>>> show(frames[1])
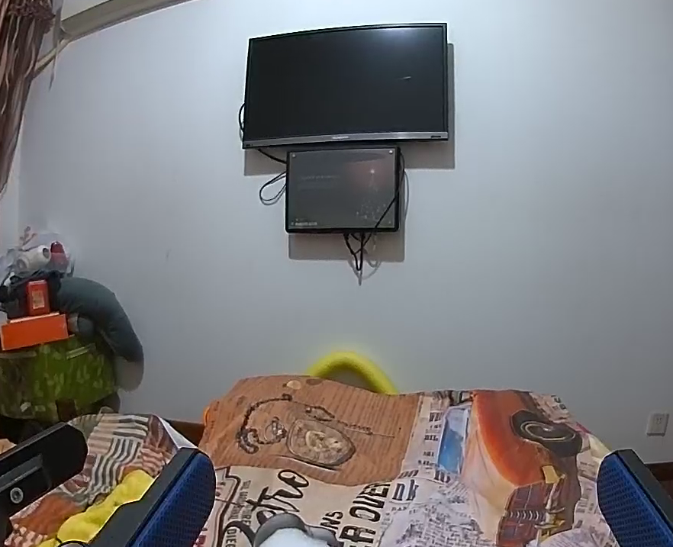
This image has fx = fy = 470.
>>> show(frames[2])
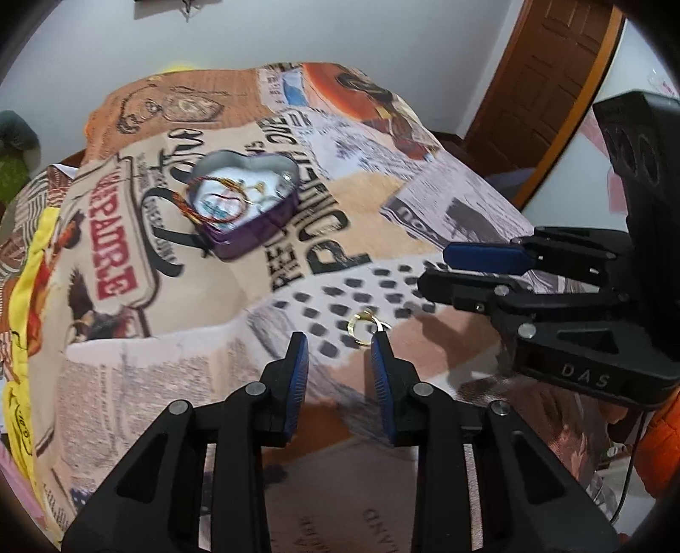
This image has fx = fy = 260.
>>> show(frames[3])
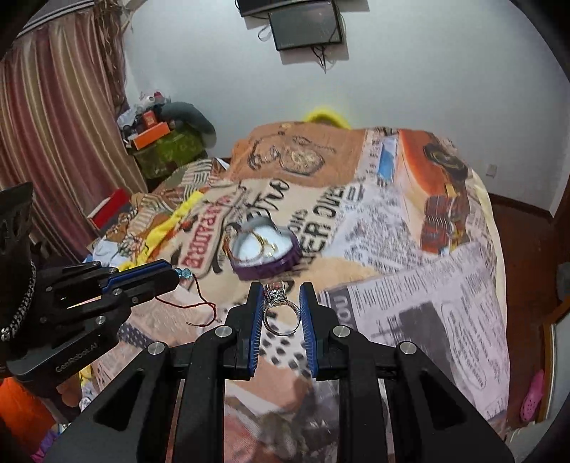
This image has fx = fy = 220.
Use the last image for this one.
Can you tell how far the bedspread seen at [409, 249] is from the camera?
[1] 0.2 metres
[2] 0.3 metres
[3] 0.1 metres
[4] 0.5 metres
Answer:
2
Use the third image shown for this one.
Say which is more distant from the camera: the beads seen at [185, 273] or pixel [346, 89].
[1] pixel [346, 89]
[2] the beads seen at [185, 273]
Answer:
1
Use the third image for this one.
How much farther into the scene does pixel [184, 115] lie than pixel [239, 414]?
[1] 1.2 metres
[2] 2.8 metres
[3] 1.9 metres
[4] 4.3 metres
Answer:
1
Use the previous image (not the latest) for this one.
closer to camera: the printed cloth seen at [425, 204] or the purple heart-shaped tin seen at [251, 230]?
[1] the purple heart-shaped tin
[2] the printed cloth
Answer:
1
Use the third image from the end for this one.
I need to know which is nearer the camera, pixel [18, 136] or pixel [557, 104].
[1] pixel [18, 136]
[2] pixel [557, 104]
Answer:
2
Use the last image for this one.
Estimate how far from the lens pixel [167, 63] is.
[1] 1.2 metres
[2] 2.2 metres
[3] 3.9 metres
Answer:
1
